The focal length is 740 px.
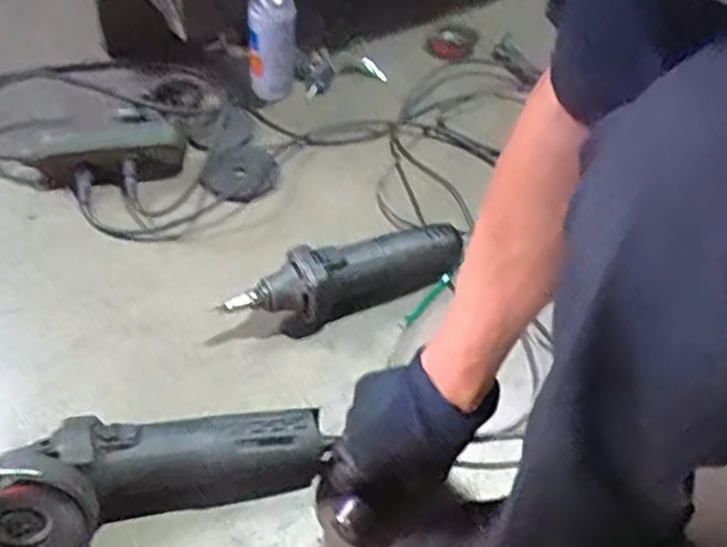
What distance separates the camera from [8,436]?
0.67 m

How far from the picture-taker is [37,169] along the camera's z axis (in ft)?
2.88

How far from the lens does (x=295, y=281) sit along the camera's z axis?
74.6cm

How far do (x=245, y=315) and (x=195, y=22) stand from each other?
0.42 m

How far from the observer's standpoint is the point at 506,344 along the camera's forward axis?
0.54 meters

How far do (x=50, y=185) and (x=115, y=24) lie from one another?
0.30 m

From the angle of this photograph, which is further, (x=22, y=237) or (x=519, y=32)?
(x=519, y=32)

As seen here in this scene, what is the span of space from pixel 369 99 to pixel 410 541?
62.6 centimetres

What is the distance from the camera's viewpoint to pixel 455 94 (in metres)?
1.04

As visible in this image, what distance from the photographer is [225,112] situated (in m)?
0.96

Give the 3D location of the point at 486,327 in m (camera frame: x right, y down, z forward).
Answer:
(0.086, 0.038, 0.523)

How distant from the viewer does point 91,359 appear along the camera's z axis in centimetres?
72.4

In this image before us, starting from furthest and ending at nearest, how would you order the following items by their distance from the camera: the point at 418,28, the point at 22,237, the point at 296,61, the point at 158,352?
the point at 418,28 > the point at 296,61 > the point at 22,237 > the point at 158,352

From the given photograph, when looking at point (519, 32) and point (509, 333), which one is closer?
point (509, 333)

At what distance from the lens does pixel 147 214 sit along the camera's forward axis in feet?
2.78

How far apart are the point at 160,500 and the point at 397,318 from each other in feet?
0.99

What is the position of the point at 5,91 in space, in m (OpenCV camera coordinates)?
(-0.465, -0.236, 0.954)

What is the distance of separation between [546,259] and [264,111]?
615 mm

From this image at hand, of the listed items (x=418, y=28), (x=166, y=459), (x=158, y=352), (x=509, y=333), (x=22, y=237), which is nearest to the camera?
(x=509, y=333)

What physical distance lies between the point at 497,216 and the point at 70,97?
0.71 metres

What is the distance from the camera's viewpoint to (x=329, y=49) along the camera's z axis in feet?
3.50

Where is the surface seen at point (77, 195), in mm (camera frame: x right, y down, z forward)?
(-339, -93, 872)

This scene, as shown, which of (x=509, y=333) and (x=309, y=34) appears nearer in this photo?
(x=509, y=333)
